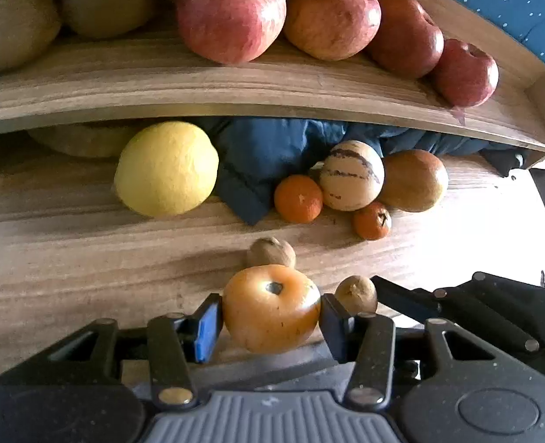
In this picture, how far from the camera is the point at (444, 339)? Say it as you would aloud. Eight centimetres.
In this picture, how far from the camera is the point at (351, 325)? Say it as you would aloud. Ten centimetres.
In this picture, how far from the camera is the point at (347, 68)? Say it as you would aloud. Twenty-one centimetres.
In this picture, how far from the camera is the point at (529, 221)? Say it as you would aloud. Thirty-four centimetres.
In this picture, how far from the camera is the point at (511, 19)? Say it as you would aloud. Twenty-five centimetres.
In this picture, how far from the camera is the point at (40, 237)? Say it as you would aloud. Seventeen centimetres.
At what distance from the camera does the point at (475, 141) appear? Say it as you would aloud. Thirty-one centimetres.
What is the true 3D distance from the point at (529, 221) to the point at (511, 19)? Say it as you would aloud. Twenty-seven centimetres.
